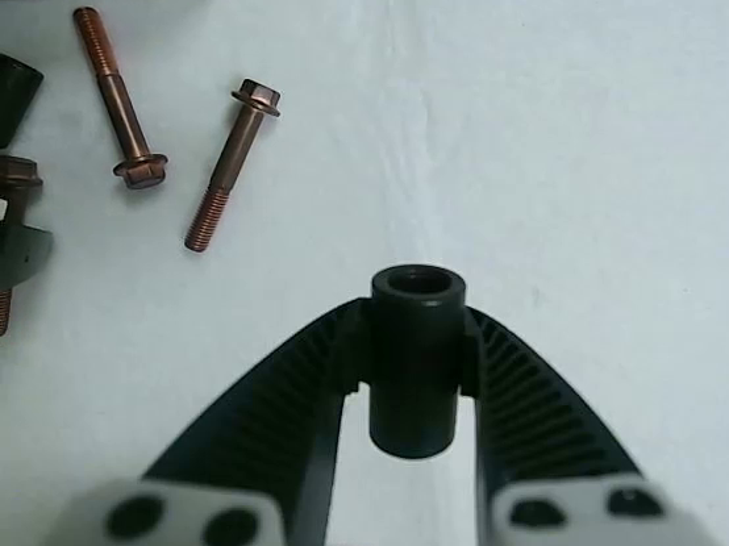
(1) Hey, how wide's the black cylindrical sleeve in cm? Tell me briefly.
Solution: 1.9 centimeters wide.
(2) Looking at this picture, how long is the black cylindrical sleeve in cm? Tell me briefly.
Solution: around 4.3 centimeters
